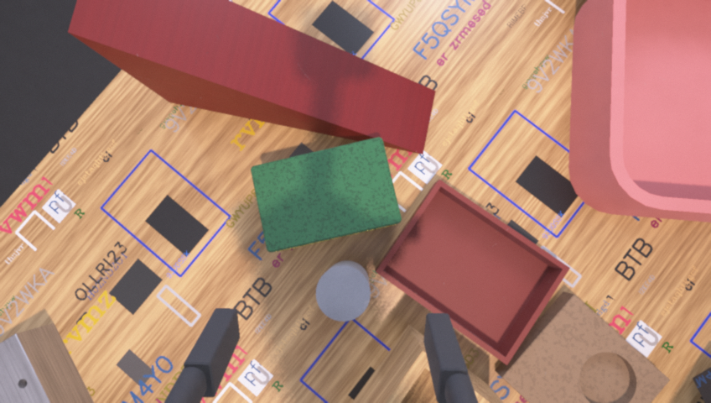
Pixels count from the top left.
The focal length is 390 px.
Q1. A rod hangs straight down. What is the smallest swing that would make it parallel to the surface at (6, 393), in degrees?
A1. approx. 90 deg

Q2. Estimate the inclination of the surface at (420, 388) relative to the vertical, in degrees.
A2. approx. 90 deg

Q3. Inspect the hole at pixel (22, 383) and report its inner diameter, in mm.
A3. approx. 6 mm

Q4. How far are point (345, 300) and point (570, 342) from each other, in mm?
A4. approx. 154 mm

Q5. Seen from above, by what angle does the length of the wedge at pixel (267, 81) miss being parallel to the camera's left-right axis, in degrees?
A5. approx. 12 deg

